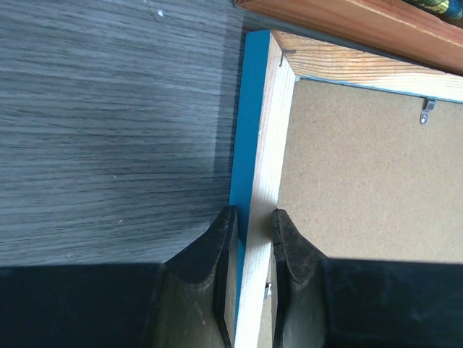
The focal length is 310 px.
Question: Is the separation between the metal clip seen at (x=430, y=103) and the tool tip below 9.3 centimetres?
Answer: No

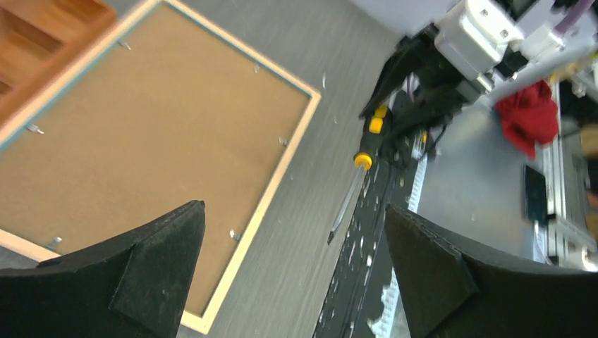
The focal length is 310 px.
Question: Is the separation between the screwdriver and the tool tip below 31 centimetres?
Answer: Yes

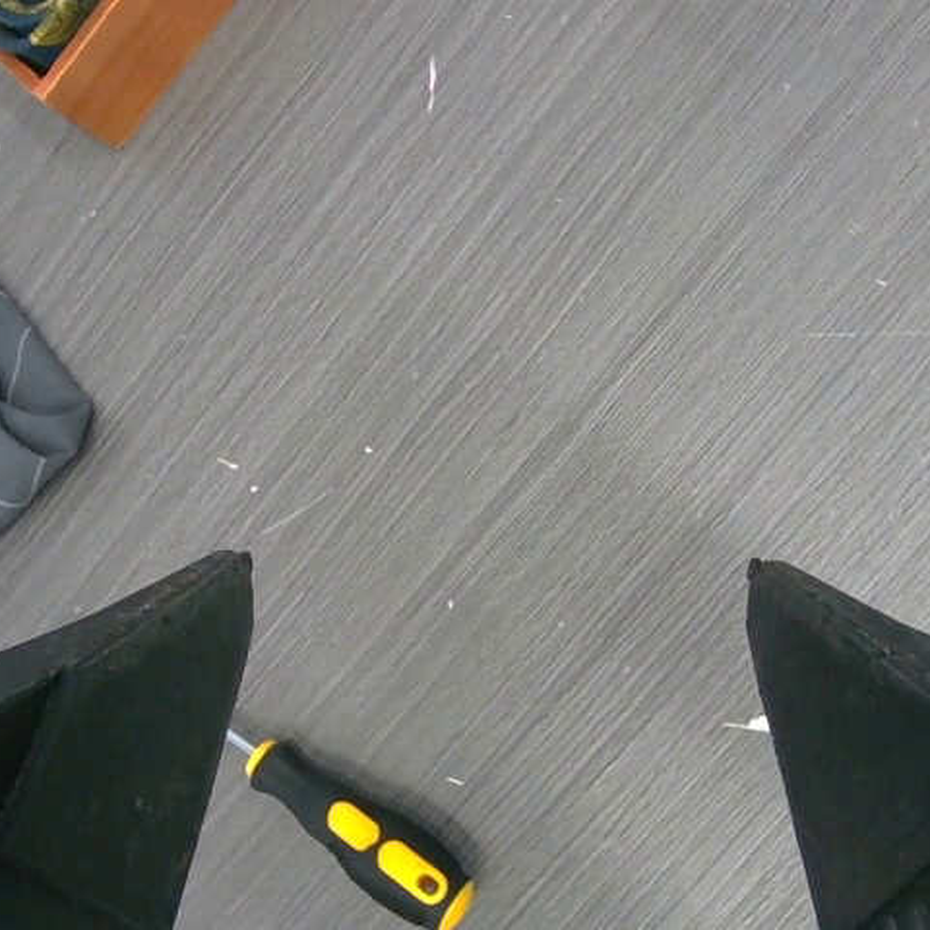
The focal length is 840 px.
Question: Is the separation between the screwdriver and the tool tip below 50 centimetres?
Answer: Yes

